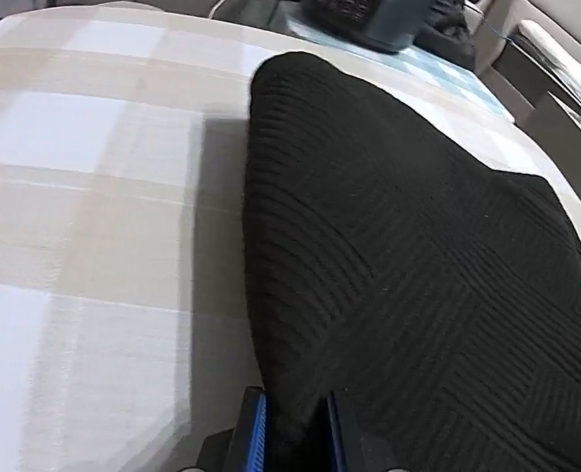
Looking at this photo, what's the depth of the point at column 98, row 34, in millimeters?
~347mm
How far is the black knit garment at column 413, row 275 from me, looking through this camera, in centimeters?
~19.2cm
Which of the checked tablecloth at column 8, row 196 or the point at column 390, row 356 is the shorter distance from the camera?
the point at column 390, row 356
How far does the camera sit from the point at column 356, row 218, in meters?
~0.190m
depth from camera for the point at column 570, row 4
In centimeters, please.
~210.1cm
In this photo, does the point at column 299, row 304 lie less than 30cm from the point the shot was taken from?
yes
